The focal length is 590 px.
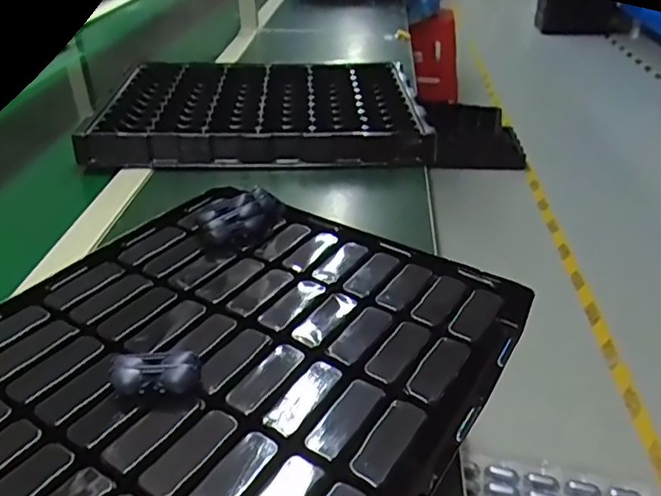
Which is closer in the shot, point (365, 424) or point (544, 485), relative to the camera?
point (365, 424)

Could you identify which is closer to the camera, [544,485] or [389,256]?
[389,256]

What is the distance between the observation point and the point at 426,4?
7.952 feet

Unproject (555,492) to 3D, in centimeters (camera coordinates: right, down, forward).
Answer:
(39.4, 42.9, 103.2)

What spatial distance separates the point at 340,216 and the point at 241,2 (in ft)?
2.534

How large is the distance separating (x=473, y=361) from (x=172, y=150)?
1.575 ft

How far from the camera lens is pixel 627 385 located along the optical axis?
4.695 feet

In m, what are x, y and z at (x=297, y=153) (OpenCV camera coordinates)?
(-0.043, -0.123, 0.763)

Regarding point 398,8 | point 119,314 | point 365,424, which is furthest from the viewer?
point 398,8

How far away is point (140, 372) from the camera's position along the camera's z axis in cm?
37.2

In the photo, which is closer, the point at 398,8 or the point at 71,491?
the point at 71,491

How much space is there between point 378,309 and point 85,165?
0.482 meters

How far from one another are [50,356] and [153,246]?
14.3 centimetres

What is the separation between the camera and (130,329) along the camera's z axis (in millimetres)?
436

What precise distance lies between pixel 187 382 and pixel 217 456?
0.182ft

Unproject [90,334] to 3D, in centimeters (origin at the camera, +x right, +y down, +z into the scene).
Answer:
(-17.5, 6.3, 42.9)

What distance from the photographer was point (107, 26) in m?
1.432

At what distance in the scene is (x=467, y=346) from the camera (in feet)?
1.387

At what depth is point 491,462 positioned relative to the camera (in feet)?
3.548

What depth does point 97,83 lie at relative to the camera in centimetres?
147.3

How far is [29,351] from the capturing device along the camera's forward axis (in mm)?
414

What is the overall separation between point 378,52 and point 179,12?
529mm

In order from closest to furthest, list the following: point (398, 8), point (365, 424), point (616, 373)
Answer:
point (365, 424), point (616, 373), point (398, 8)
